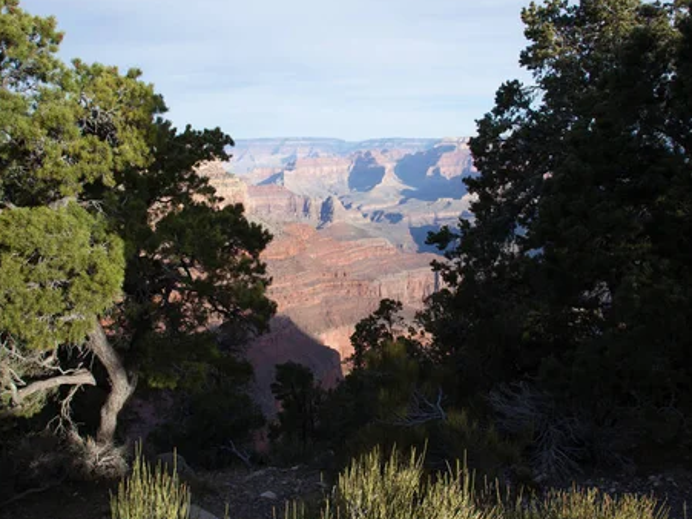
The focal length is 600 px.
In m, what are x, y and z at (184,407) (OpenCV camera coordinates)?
(-4.96, 4.56, 18.56)

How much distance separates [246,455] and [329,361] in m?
36.9

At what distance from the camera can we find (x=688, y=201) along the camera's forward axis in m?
8.37

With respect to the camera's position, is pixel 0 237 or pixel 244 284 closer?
pixel 0 237

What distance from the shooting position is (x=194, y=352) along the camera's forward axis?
410 inches

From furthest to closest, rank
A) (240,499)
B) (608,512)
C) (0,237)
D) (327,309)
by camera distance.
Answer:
(327,309) → (240,499) → (0,237) → (608,512)

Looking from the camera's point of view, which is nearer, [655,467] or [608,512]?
[608,512]

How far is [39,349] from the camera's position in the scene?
8.37 metres

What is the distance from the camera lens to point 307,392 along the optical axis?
1873cm

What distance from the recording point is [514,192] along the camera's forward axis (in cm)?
1405

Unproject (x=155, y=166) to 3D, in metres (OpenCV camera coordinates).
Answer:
(-3.18, -1.55, 9.98)

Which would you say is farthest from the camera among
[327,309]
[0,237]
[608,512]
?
[327,309]

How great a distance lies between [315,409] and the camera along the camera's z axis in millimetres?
18651

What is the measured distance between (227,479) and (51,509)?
3.04 m

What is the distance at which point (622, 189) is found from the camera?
30.1ft

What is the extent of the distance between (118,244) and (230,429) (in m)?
10.8

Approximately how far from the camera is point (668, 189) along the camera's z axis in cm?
838

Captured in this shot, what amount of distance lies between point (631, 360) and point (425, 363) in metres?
7.70

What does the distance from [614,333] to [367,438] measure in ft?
12.2

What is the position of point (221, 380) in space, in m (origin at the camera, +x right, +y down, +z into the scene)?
(-2.51, 2.43, 12.16)

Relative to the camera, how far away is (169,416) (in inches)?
789

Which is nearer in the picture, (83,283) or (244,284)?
(83,283)

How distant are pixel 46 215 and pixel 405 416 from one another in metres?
5.95
